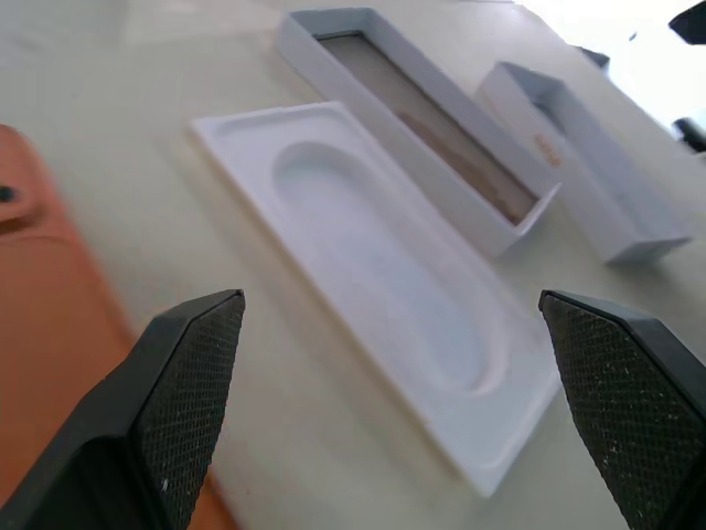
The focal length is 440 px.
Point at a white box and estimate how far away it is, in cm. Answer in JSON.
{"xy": [626, 220], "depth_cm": 31.1}
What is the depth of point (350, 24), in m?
0.31
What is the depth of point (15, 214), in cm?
12.3
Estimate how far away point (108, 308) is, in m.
0.12
